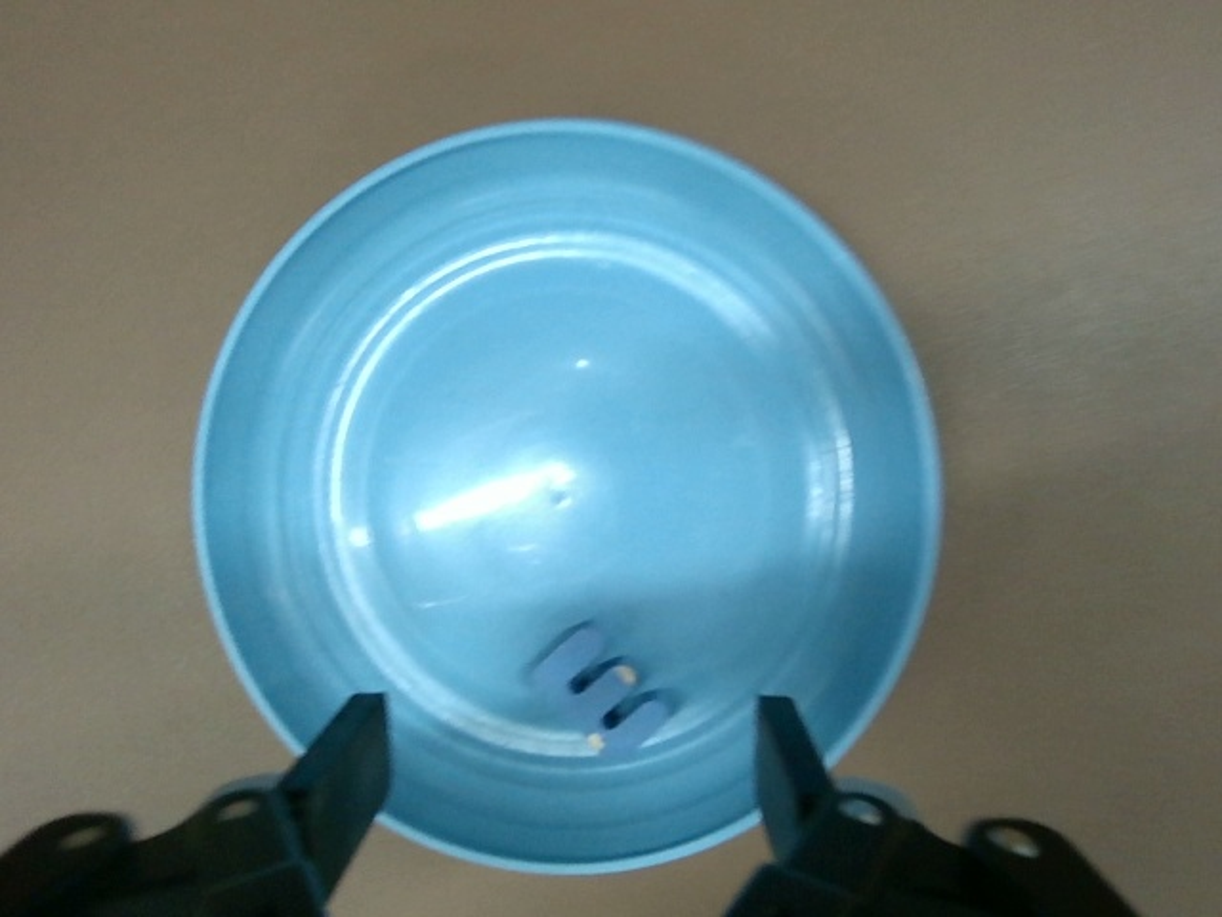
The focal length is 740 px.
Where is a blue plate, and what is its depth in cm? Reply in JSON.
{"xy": [562, 383], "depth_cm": 21.6}
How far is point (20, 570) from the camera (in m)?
0.239
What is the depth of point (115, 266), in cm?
23.3
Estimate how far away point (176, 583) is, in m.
0.234
